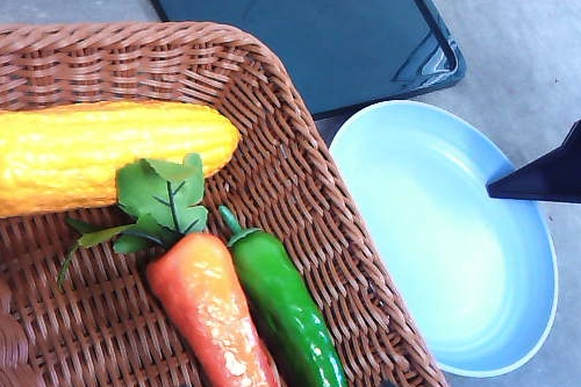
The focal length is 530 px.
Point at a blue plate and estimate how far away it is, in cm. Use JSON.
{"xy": [470, 259], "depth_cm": 40.2}
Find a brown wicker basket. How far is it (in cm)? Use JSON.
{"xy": [38, 372], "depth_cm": 23.3}
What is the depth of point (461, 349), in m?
0.36
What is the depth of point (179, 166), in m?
0.25
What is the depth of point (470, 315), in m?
0.38
